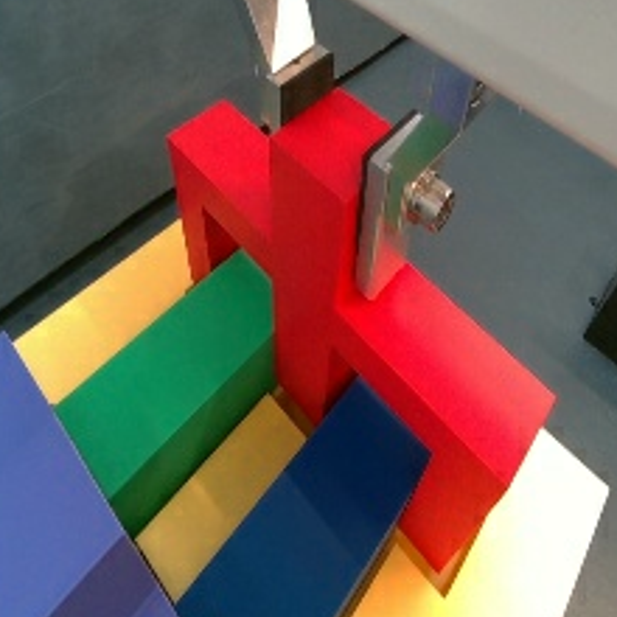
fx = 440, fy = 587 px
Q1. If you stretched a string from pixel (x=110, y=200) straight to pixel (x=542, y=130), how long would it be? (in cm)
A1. approx 39.2 cm

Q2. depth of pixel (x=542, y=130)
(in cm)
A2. 42.5 cm.

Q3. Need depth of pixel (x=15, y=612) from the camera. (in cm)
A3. That's 8.6 cm.

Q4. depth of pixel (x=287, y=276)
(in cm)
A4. The depth is 15.4 cm.

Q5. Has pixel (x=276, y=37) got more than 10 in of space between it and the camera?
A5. No.

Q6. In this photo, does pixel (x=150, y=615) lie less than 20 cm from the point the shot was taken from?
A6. Yes.

